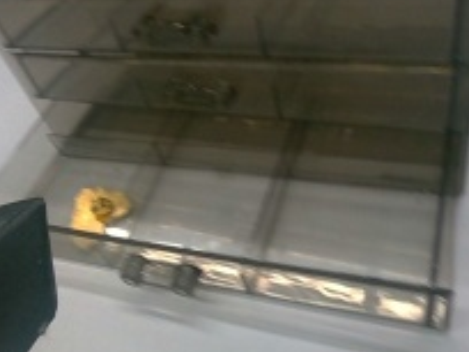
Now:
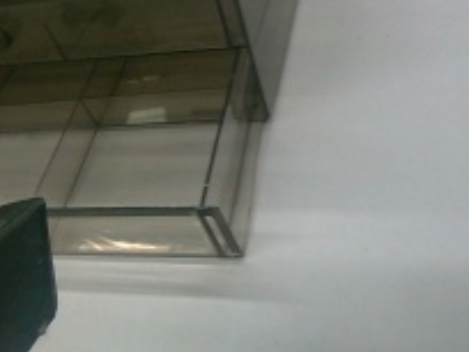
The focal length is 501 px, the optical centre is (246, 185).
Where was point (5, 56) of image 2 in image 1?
[225, 107]
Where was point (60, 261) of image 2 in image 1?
[260, 302]
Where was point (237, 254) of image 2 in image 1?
[444, 327]
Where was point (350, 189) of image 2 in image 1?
out of view
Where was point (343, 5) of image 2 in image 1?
out of view
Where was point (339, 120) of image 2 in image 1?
out of view
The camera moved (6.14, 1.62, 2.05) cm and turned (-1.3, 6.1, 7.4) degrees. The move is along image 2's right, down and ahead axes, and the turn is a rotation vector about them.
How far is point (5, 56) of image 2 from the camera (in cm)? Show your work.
Same point in image 1: (225, 107)
Lens distortion: small
Corrected for the turn = (225, 107) rotated by (1.3, -6.1, -7.4) degrees = (160, 101)
Shift in x = 160 - 5 = 155 px
Pixels from centre = 160 - 246 = -86 px
Depth = (focal length * move right - pixels from centre * move ahead) / shift = (501 * 6.14 - (-86) * 2.05) / 155 = (3076.14 - (-176.3)) / 155 = 3252.44 / 155 = 21.0 cm
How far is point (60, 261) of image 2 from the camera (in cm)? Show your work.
Same point in image 1: (260, 302)
Lens distortion: small
Corrected for the turn = (260, 302) rotated by (1.3, -6.1, -7.4) degrees = (221, 291)
Shift in x = 221 - 60 = 161 px
Pixels from centre = 221 - 246 = -25 px
Depth = (focal length * move right - pixels from centre * move ahead) / shift = (501 * 6.14 - (-25) * 2.05) / 161 = (3076.14 - (-51.25)) / 161 = 3127.39 / 161 = 19.4 cm
